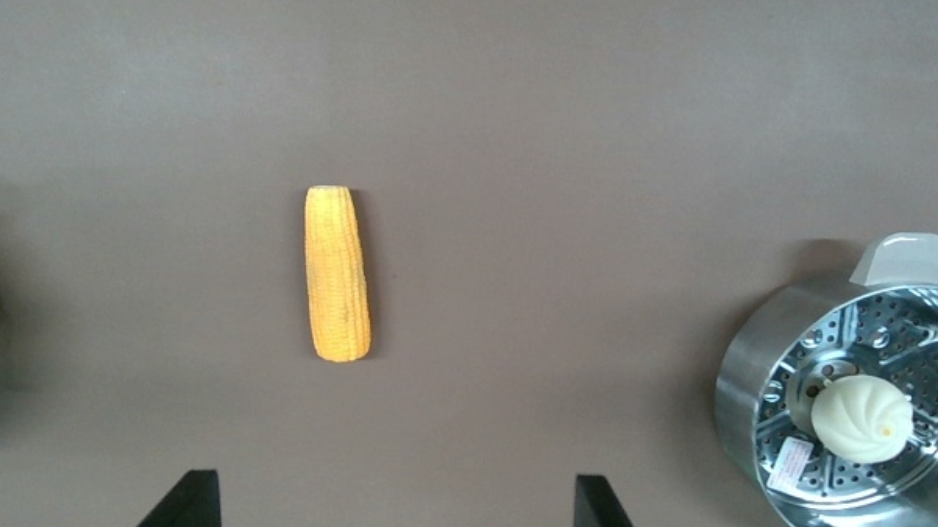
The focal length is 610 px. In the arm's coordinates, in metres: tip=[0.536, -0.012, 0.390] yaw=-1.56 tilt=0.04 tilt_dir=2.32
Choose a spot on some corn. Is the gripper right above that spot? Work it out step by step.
Corn: at (336, 275)
Going straight down, the gripper lands at: (439, 272)
Gap right in the picture ≈ -0.086 m
Gap up in the picture ≈ 0.006 m
Picture right, in the arm's axes = (cos(yaw), sin(yaw)) = (cos(-1.56), sin(-1.56)) = (0.011, -1.000)
Picture up, in the arm's axes = (-sin(yaw), cos(yaw)) = (1.000, 0.011)
Move = gap right * picture right + gap up * picture up = -0.086 * (0.011, -1.000) + 0.006 * (1.000, 0.011) = (0.005, 0.086) m
Goal = tip + move = (0.536, -0.012) + (0.005, 0.086) = (0.541, 0.074) m
Distance to move = sqrt(0.005^2 + 0.086^2) = 0.086 m
Lined up (within 0.02 m)? 0.086 >= 0.02, so no
